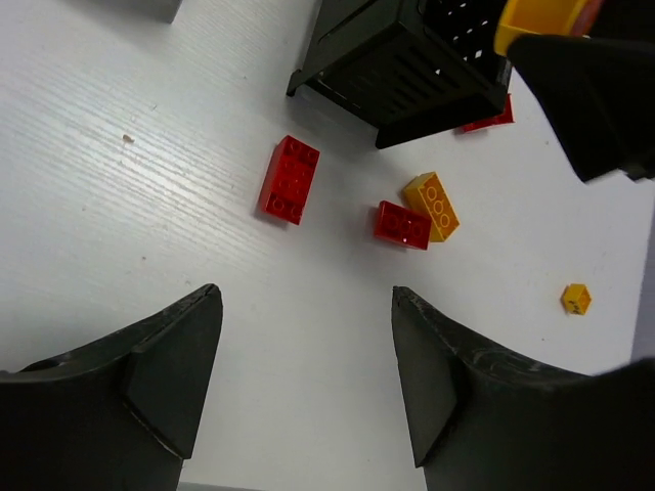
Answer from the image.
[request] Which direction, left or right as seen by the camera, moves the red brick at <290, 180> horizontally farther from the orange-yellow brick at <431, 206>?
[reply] left
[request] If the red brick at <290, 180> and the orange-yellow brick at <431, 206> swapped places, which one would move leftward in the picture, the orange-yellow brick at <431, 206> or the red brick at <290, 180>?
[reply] the orange-yellow brick
